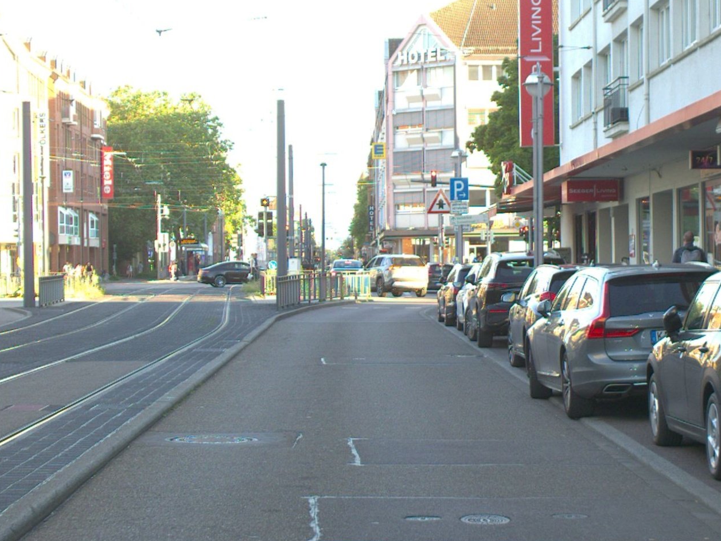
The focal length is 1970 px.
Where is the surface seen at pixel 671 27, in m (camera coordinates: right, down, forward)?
(6.64, -5.16, 42.06)

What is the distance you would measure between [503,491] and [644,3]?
33469mm

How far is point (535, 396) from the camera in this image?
22191 millimetres

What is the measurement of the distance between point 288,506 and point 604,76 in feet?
141

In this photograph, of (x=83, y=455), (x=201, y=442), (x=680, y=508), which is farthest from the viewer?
(x=201, y=442)

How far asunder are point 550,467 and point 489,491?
5.42 feet

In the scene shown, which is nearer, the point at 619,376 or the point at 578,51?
the point at 619,376

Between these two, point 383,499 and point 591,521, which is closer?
point 591,521

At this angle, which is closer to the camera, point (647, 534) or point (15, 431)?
point (647, 534)

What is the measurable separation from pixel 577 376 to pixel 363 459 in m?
4.70

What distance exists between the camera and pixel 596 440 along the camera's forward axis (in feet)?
56.1

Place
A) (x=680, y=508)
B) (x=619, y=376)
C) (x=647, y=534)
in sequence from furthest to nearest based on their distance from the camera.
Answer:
(x=619, y=376), (x=680, y=508), (x=647, y=534)

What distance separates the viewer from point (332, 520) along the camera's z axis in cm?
1166

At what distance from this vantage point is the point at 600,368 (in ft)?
60.0

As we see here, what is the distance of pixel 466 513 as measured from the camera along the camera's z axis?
470 inches

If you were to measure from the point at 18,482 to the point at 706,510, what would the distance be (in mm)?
4451

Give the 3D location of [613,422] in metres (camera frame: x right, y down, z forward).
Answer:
(2.38, 1.42, 18.49)

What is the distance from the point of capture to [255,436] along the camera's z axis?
17283 millimetres

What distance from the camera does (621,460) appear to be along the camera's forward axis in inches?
601

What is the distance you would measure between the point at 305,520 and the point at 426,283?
64.4 metres

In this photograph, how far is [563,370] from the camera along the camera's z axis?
20659mm

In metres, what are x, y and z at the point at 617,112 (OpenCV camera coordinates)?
(6.64, -4.05, 50.72)

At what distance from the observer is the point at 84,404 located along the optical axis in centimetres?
1997
